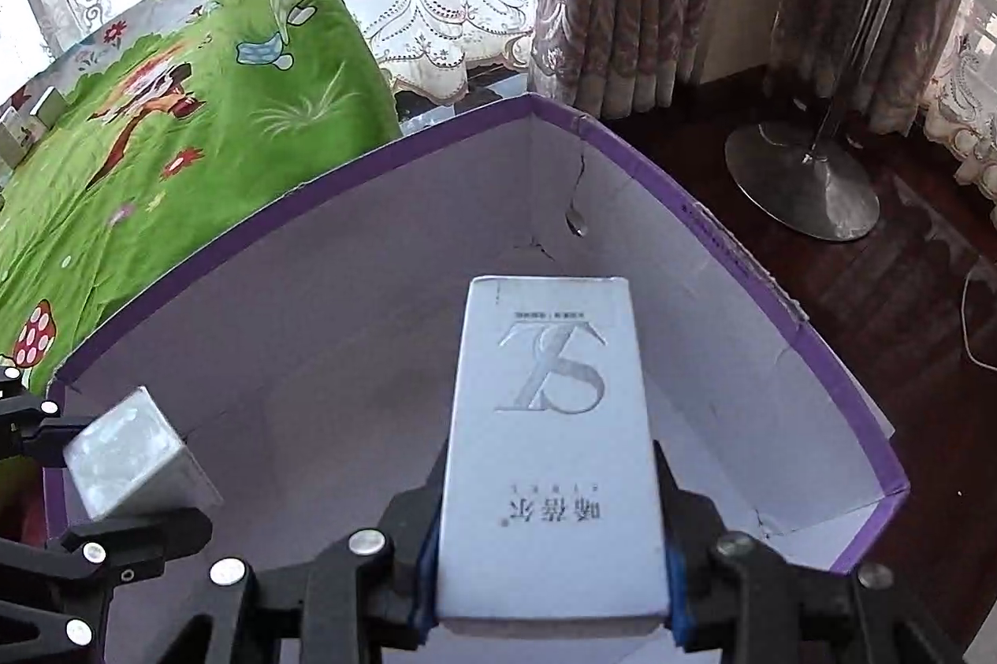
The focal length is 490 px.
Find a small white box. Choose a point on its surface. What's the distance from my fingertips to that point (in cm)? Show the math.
Where the fingertips would meet: pixel (558, 459), depth: about 12.9 cm
Small white box: pixel (552, 532), depth: about 8.4 cm
Ahead = object depth - fingertip depth = 8.4 - 12.9 = -4.5 cm
Right of the fingertips: about -0.1 cm
Down from the fingertips: about 0.2 cm
Total distance = sqrt(ahead^2 + right^2 + down^2) = sqrt((-4.5)^2 + (-0.1)^2 + 0.2^2) = 4.5 cm
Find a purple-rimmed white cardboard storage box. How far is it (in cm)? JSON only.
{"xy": [299, 348], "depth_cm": 25.9}
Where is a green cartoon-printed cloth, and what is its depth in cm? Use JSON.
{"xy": [241, 81], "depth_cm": 24.4}
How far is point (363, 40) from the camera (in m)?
0.255
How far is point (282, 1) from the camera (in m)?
0.247
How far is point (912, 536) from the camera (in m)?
0.687
